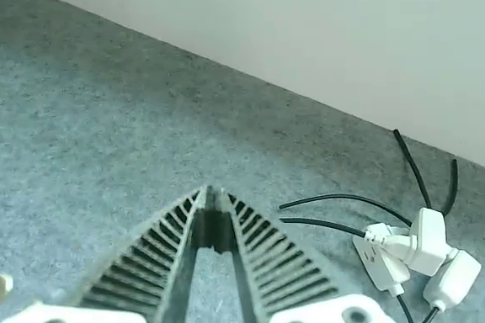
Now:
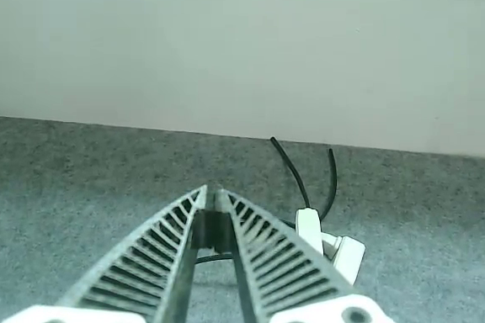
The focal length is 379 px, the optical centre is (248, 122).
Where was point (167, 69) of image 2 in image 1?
[319, 31]
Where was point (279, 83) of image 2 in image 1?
[430, 76]
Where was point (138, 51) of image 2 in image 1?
[299, 6]
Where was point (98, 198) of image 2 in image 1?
[221, 134]
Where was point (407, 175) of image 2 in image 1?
out of view
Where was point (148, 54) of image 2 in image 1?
[308, 11]
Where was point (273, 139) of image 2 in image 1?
[396, 131]
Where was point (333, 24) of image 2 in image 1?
out of view
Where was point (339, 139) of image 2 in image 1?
[468, 152]
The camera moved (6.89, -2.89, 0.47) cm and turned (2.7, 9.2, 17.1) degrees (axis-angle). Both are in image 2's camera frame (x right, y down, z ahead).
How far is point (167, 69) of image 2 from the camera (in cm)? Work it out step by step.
Same point in image 1: (319, 31)
Lens distortion: small
Without the rotation = (319, 31) rotated by (-2.7, -9.2, -17.1) degrees = (231, 43)
Parallax in x = 231 - 167 = 64 px
Pixels from centre = 231 - 248 = -17 px
Depth = (focal length × move right - pixels from centre × move ahead) / parallax = (379 × 6.89 - (-17) × 0.47) / 64 = (2611.31 - (-7.99)) / 64 = 2619.3 / 64 = 40.9 cm
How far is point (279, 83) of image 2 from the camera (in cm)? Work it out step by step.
Same point in image 1: (430, 76)
Lens distortion: small
Without the rotation = (430, 76) rotated by (-2.7, -9.2, -17.1) degrees = (343, 56)
Parallax in x = 343 - 279 = 64 px
Pixels from centre = 343 - 248 = 95 px
Depth = (focal length × move right - pixels from centre × move ahead) / parallax = (379 × 6.89 - 95 × 0.47) / 64 = (2611.31 - 44.65) / 64 = 2566.66 / 64 = 40.1 cm
